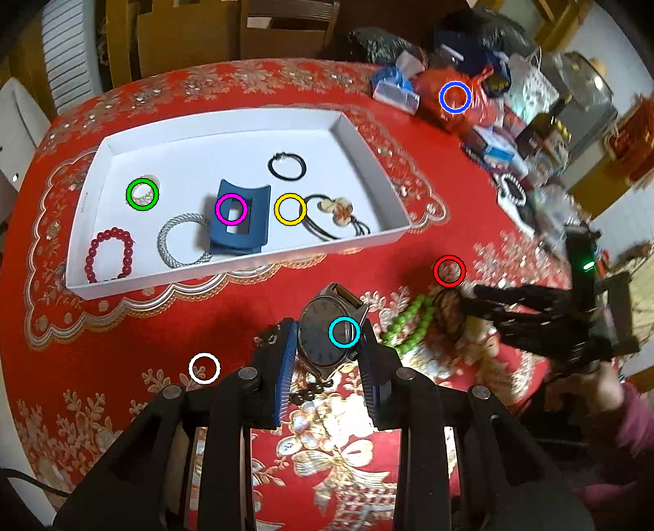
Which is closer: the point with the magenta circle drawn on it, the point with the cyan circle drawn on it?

the point with the cyan circle drawn on it

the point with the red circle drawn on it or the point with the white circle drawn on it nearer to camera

the point with the white circle drawn on it

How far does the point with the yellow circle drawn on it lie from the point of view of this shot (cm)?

25.7 cm

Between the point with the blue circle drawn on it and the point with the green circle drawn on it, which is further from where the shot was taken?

the point with the blue circle drawn on it

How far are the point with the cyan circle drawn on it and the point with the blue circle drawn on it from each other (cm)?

55.1 cm

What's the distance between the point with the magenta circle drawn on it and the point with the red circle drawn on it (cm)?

26.0 cm

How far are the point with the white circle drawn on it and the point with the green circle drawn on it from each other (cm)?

19.5 cm

